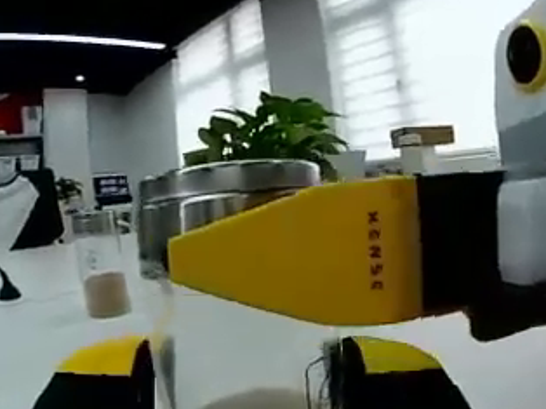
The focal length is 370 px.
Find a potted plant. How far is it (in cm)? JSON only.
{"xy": [284, 129], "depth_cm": 86.5}
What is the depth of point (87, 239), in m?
0.380
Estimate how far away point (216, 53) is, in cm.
385.0
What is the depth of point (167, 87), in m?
4.667
